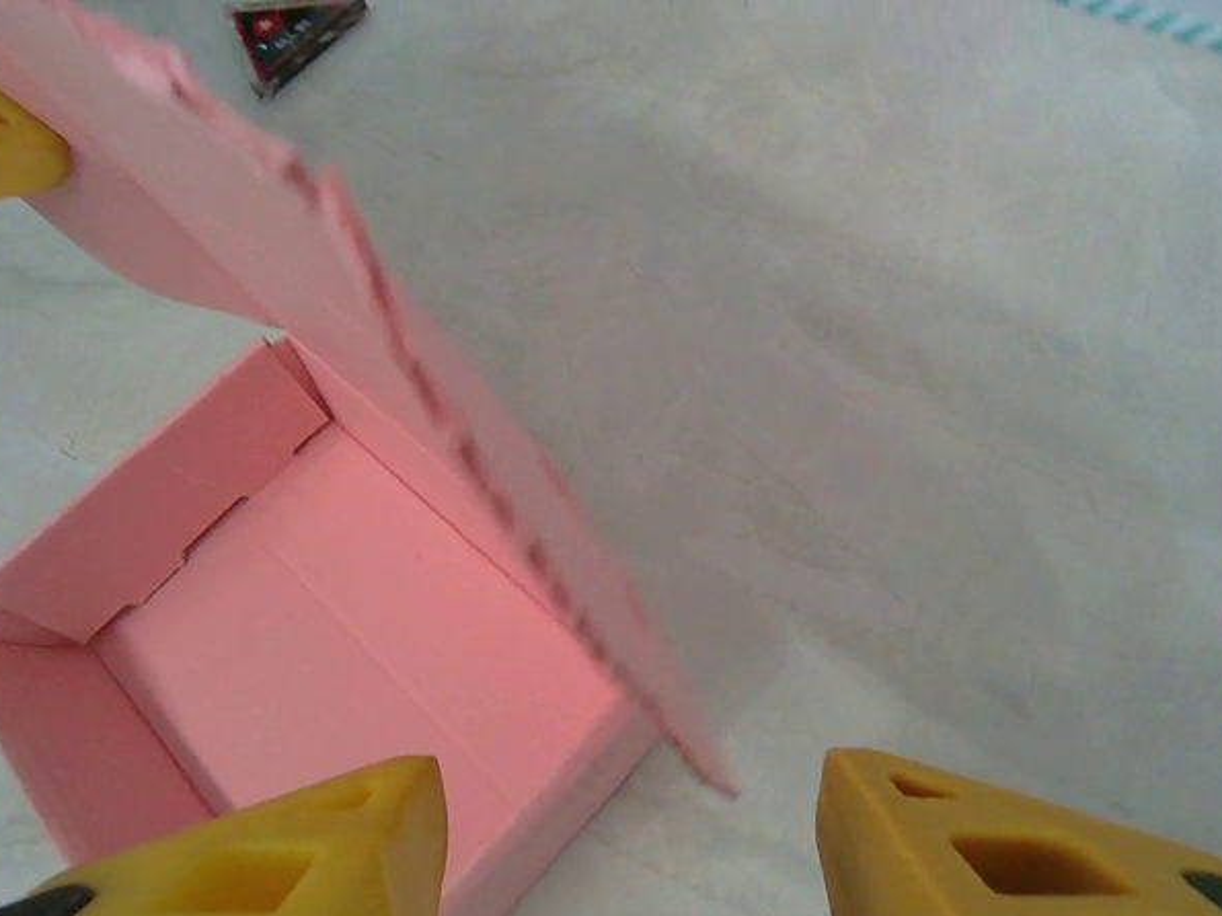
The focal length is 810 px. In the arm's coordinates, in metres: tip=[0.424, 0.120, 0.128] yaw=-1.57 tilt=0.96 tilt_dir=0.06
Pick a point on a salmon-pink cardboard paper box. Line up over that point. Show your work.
Salmon-pink cardboard paper box: at (335, 574)
Spot straight below the gripper: (669, 869)
Offset right in the image ≈ -0.096 m
Offset up in the image ≈ 0.082 m
Image right, in the arm's axes = (cos(yaw), sin(yaw)) = (cos(-1.57), sin(-1.57)) = (0.001, -1.000)
Image up, in the arm's axes = (-sin(yaw), cos(yaw)) = (1.000, 0.001)
Move = offset right × image right + offset up × image up = -0.096 × (0.001, -1.000) + 0.082 × (1.000, 0.001) = (0.082, 0.096) m
Goal = tip + move = (0.424, 0.120) + (0.082, 0.096) = (0.506, 0.216) m
Length of the move = √(0.082² + 0.096²) = 0.126 m
Lined up before moving (within 0.02 m)? 0.126 ≥ 0.02, so no
